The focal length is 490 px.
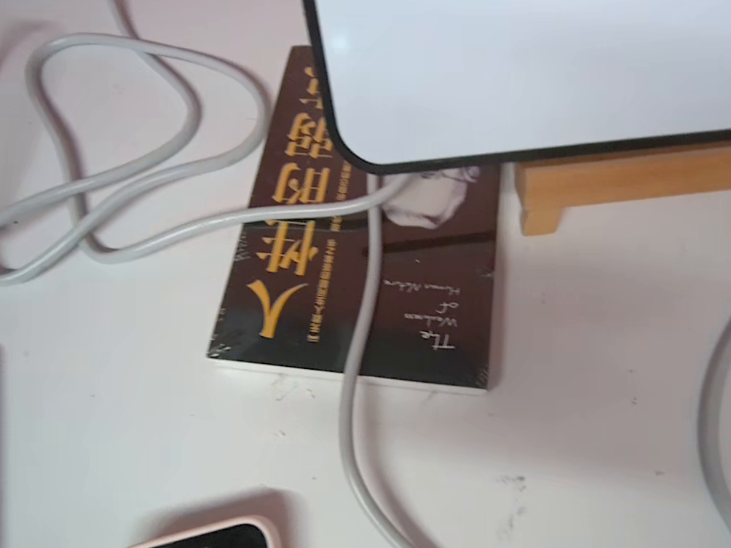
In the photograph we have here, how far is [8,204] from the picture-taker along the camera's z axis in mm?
323

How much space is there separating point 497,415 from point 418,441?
42mm

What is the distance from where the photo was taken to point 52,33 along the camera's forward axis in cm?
41.0

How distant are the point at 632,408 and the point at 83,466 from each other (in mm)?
280

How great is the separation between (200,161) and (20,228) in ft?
0.375

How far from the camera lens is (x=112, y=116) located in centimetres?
36.6

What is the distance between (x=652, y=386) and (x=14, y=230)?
1.247ft

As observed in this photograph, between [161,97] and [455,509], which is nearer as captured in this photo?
[455,509]

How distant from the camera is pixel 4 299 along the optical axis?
12.38 inches

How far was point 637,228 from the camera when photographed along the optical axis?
272mm

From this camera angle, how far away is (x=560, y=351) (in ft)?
0.811

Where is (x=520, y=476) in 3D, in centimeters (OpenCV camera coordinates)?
(7.6, 9.2, 22.4)

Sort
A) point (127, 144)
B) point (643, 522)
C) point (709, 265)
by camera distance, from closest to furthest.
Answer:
point (643, 522), point (709, 265), point (127, 144)

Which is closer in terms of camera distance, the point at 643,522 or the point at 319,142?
the point at 643,522

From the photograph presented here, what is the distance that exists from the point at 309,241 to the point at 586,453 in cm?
18.1

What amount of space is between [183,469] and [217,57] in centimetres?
26.2

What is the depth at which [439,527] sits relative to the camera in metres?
0.220

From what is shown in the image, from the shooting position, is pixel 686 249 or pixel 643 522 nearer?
pixel 643 522

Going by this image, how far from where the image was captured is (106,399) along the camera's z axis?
27.6 cm

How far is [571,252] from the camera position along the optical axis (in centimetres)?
27.1

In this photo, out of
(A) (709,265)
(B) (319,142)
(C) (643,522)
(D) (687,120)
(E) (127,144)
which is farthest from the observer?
(E) (127,144)

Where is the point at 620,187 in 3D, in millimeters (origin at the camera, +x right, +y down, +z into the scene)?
(128, -40, 234)

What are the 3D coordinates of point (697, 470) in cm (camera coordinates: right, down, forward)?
(16.0, 8.8, 21.1)
